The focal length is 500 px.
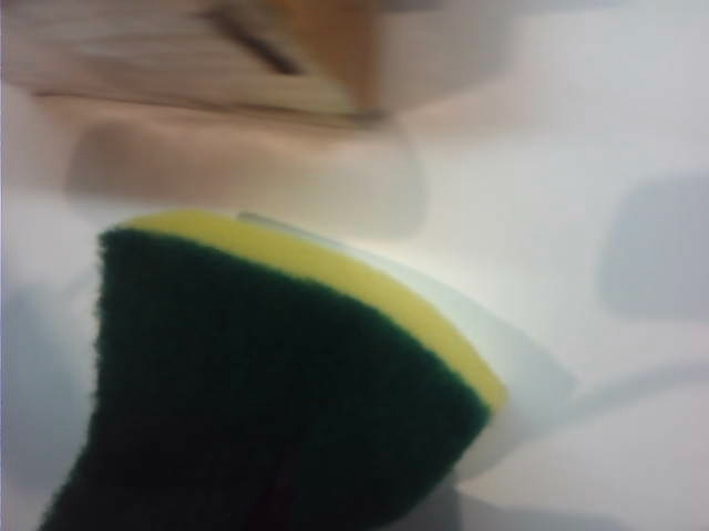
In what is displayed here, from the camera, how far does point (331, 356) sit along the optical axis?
0.256ft

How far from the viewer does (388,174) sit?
0.325 feet

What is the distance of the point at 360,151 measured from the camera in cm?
10.1

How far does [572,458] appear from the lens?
0.087 meters

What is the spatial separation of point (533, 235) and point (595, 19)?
0.126ft

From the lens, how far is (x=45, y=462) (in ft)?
0.418

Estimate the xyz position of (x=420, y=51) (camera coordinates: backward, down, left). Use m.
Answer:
(-0.097, -0.041, -0.011)

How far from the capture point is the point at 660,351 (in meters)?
0.083

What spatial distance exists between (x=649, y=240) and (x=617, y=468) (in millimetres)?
38

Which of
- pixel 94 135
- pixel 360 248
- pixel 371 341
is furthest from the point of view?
pixel 94 135

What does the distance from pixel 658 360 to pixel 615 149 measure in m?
0.036

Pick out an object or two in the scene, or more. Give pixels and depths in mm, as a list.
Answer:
- sponge (277,377): 80 mm

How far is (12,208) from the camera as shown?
0.133 metres

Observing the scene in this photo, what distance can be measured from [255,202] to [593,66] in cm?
7.0

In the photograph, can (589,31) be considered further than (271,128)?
No

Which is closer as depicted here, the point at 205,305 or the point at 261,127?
the point at 205,305

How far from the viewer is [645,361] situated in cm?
8.3

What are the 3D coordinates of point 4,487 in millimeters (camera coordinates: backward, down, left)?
(-132, 59, 94)
